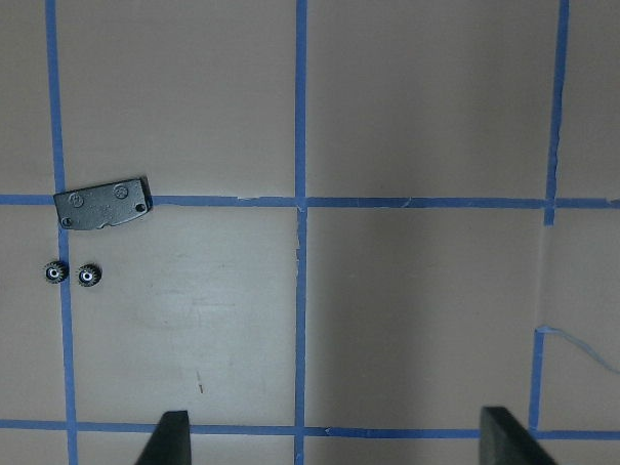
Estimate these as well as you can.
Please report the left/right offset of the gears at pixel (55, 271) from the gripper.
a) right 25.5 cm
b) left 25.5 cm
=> b)
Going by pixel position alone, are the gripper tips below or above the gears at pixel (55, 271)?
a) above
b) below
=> b)
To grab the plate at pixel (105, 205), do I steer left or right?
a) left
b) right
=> a)
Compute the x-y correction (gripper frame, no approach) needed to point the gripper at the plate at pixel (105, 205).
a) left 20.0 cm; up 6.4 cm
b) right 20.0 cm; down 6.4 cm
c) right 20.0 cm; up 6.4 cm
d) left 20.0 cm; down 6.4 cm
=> a)
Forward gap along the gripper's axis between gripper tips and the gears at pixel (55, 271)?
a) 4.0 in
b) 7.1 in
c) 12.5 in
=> c)
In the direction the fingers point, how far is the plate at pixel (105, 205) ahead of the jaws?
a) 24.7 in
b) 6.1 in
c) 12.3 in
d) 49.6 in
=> c)
